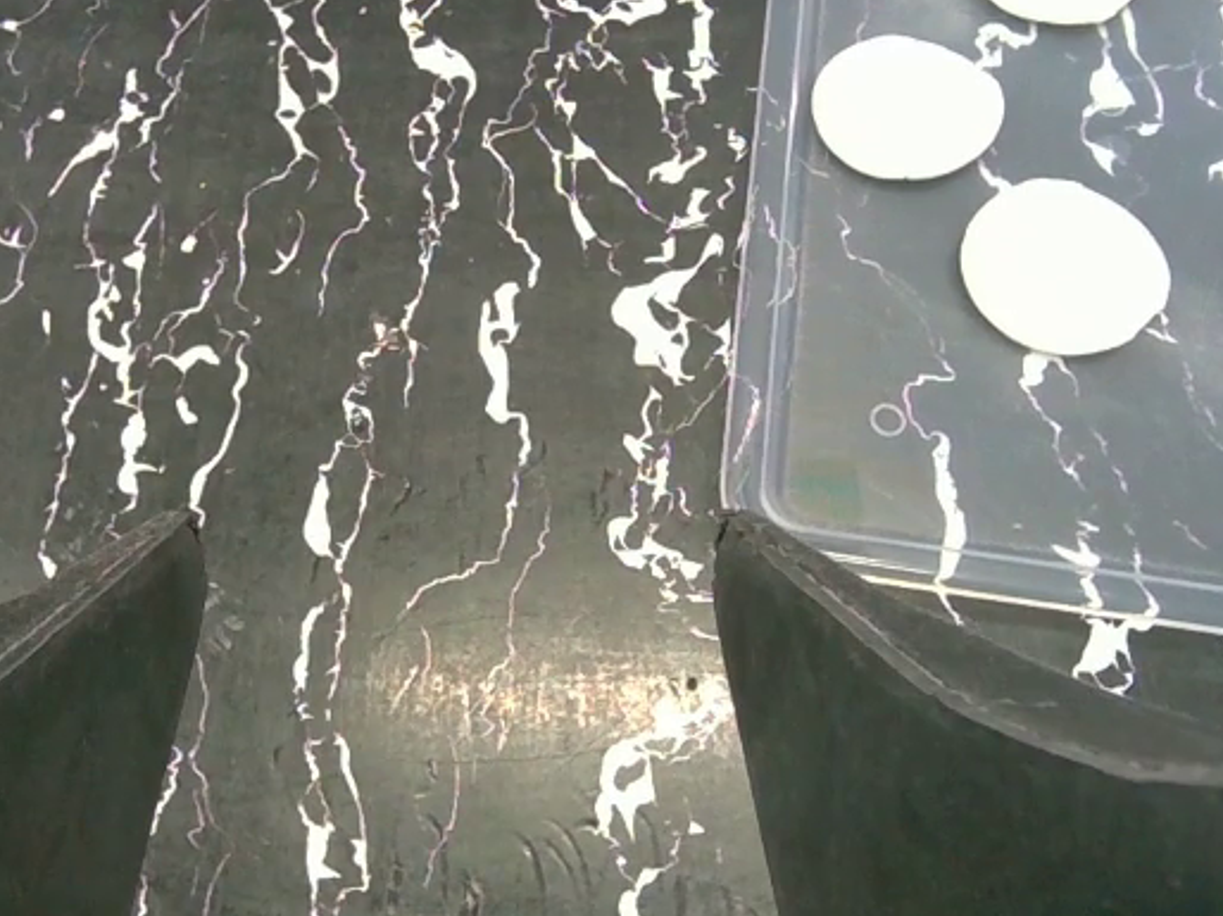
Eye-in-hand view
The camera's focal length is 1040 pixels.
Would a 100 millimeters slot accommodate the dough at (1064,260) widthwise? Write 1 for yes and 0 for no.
1
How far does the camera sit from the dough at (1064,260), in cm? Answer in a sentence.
Seen from the camera, the dough at (1064,260) lies at a depth of 34.1 centimeters.
